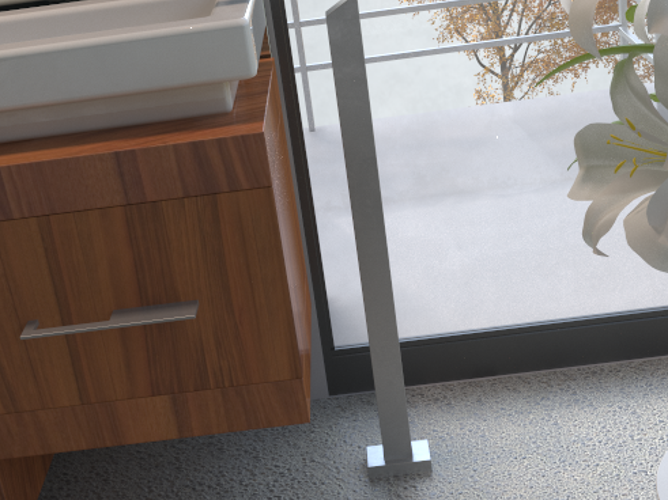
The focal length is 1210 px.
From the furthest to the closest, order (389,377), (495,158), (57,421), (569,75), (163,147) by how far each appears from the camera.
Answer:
(495,158) > (569,75) > (389,377) > (57,421) > (163,147)

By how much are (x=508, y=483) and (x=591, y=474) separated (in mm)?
142

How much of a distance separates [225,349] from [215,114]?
36cm

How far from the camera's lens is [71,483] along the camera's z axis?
2.25 meters

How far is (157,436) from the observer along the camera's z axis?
6.23 ft

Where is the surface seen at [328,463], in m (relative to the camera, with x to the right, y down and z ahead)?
(-0.01, 0.39, 2.20)

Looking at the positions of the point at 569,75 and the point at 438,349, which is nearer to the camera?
the point at 438,349

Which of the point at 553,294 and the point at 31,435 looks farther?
the point at 553,294

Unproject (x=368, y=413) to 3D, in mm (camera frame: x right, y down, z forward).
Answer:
(66, 319, 2342)

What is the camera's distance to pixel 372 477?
7.00ft

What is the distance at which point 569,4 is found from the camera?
3.59 ft

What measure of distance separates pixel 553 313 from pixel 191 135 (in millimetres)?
5217

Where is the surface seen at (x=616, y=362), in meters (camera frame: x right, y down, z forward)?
(0.56, 0.22, 2.40)

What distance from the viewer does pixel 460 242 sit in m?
7.02

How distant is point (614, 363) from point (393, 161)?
5.24m

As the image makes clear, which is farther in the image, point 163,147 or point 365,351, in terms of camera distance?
point 365,351

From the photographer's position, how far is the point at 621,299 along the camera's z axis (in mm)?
7040

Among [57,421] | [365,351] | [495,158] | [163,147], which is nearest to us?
[163,147]

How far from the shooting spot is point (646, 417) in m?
2.20

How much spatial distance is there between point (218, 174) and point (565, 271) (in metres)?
5.66

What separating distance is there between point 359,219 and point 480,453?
51 cm

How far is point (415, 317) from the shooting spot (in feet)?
21.9

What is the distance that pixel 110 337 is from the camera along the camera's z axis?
1.83m
